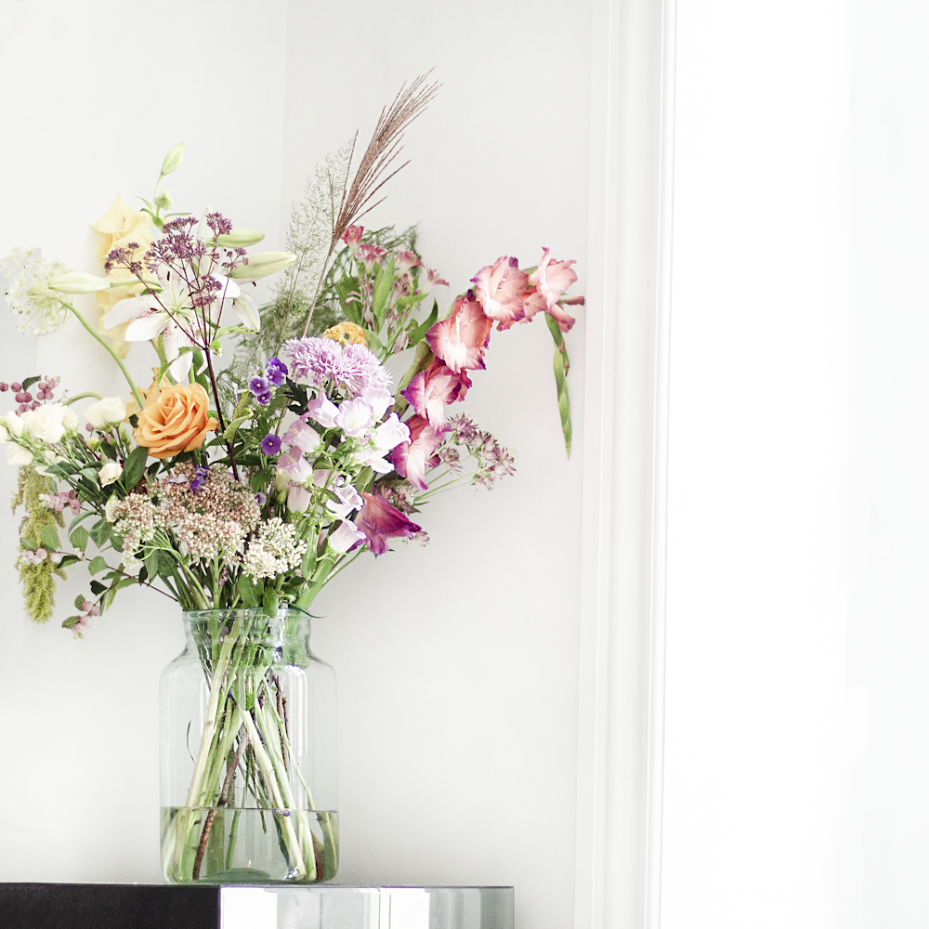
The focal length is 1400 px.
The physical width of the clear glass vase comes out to 0.17 m.
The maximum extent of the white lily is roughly 0.15 m.
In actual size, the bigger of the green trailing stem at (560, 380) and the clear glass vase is the clear glass vase.
